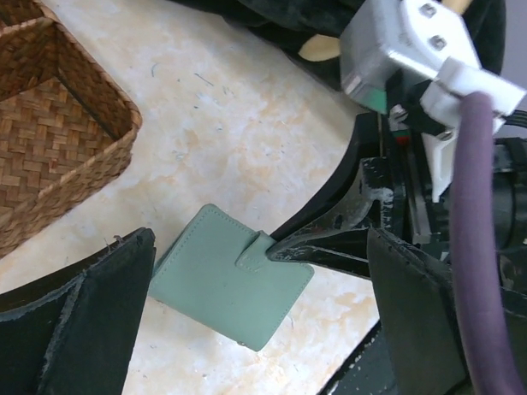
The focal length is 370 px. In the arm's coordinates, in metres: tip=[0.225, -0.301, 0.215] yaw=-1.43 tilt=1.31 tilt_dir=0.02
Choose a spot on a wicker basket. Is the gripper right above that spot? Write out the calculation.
Wicker basket: pixel (14, 120)
Spot straight below the gripper: (189, 281)
Gap right in the image ≈ -0.142 m
Gap up in the image ≈ 0.136 m
Image right, in the arm's axes = (cos(yaw), sin(yaw)) = (cos(-1.43), sin(-1.43)) = (0.140, -0.990)
Image up, in the arm's axes = (-sin(yaw), cos(yaw)) = (0.990, 0.140)
Move = gap right × image right + gap up × image up = -0.142 × (0.140, -0.990) + 0.136 × (0.990, 0.140) = (0.115, 0.160) m
New position = tip + move = (0.225, -0.301) + (0.115, 0.160) = (0.340, -0.141) m
Length of the move = √(0.115² + 0.160²) = 0.197 m
Lined up (within 0.02 m)? 0.197 ≥ 0.02, so no
